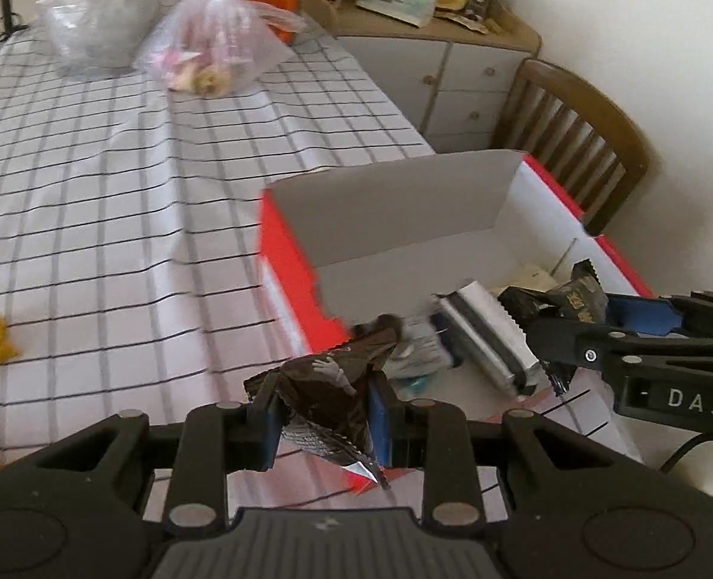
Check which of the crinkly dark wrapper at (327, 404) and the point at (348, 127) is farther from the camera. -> point at (348, 127)
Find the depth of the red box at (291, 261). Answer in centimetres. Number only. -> 29.0
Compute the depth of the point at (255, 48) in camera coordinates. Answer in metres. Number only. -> 0.534
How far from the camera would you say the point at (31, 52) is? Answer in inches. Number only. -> 22.5
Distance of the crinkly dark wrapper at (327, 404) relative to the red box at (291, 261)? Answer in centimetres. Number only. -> 16.9
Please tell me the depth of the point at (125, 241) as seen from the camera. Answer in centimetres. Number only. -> 38.2
